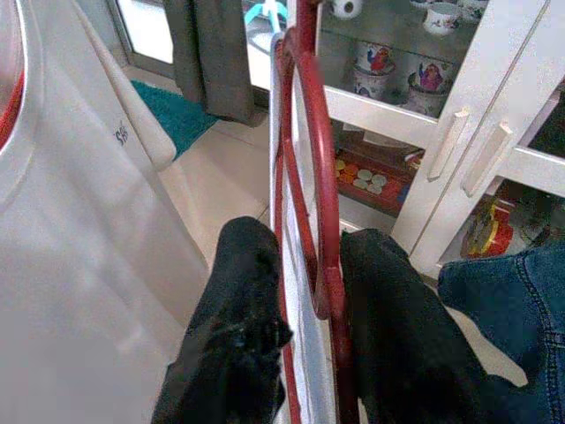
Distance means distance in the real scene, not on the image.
Q: distance between the point at column 114, row 68 and the point at column 192, row 33?
81.5 cm
So is the point at column 461, row 35 further from the camera than 130 cm, would you say? (Y/N)
N
Can you tell how much farther the camera is from the point at column 107, row 173 than from the point at column 87, row 331?
5.7 cm
camera to the point at column 114, row 68 distance pls
36.8 cm
Straight-line distance, the point at column 107, row 173 to the point at column 461, row 35?
55.5 cm
